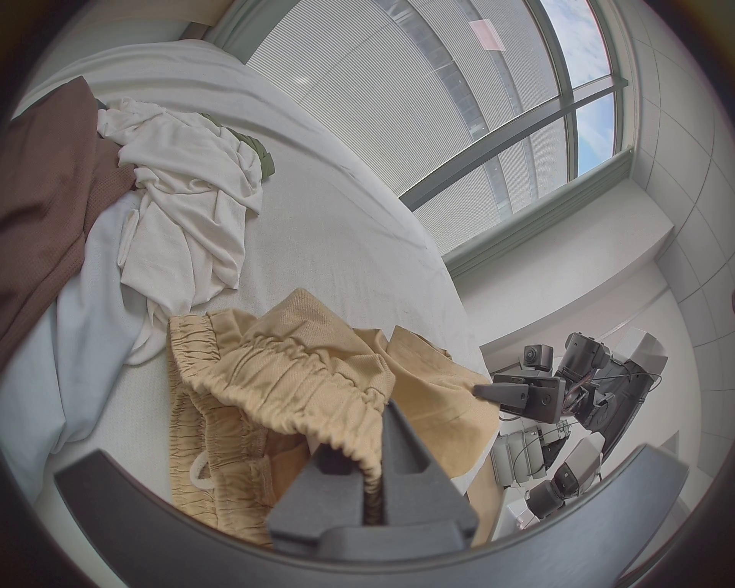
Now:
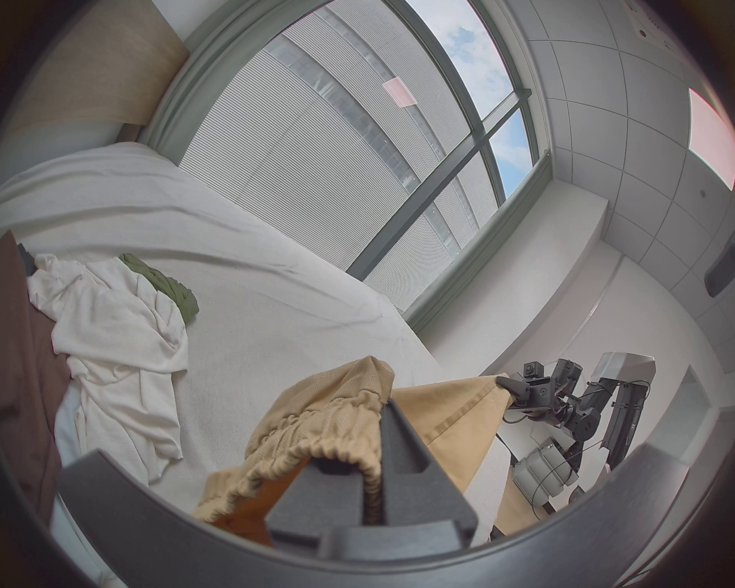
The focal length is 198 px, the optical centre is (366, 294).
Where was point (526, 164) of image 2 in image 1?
[606, 151]
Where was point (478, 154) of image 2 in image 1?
[560, 120]
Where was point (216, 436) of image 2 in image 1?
[276, 279]
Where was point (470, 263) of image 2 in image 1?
[521, 228]
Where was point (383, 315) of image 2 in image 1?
[426, 248]
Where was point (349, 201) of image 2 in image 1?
[417, 127]
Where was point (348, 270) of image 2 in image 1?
[401, 197]
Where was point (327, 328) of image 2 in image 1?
[381, 233]
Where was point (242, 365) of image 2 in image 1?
[308, 230]
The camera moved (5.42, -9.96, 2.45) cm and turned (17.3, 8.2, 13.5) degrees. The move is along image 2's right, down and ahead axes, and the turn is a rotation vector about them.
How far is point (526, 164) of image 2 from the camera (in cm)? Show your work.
In image 1: (606, 151)
Lens distortion: too large to triangulate
Depth by eye ~ 167.4 cm
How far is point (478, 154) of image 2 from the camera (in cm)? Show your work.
In image 1: (560, 120)
Lens distortion: too large to triangulate
Depth by eye ~ 134.7 cm
